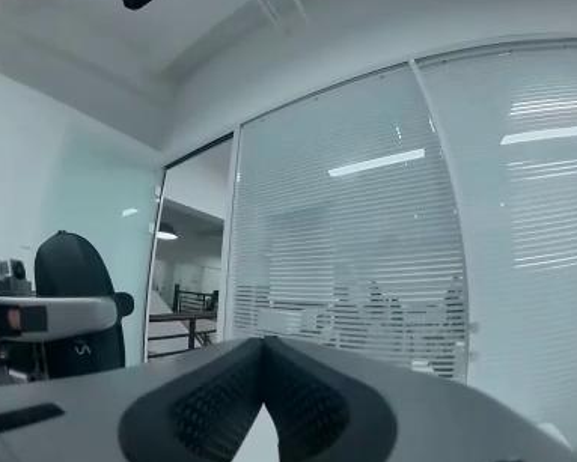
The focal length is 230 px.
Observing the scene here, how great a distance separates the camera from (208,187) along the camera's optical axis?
232.4 cm

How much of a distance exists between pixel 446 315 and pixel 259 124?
1.34 m

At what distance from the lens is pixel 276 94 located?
130.3 centimetres

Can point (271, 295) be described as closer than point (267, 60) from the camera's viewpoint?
Yes

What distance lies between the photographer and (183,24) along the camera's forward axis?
1.45m

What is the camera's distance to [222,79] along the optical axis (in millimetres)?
1675

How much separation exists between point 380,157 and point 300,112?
0.54 meters

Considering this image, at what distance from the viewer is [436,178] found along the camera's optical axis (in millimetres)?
811

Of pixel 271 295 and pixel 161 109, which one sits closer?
pixel 271 295

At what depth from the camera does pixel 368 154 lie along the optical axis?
960 millimetres

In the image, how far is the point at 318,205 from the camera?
1018 millimetres

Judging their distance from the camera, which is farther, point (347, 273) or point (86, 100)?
point (86, 100)

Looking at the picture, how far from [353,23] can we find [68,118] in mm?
2066

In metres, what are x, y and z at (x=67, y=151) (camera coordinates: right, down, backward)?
(-1.489, -0.551, -1.086)

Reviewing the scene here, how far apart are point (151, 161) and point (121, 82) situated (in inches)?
32.86

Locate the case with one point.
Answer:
[76, 283]

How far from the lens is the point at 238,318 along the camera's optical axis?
108.1 centimetres

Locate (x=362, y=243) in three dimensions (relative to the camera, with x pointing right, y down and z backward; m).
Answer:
(0.293, 0.048, -0.896)
